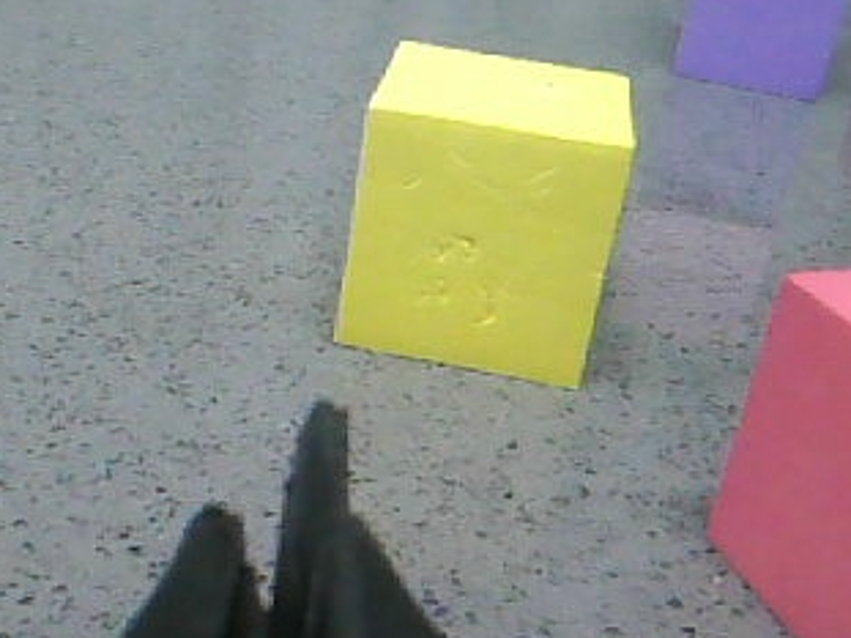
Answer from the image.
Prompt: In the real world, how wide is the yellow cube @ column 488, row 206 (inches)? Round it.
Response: 2

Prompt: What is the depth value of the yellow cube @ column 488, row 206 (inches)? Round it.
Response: 12

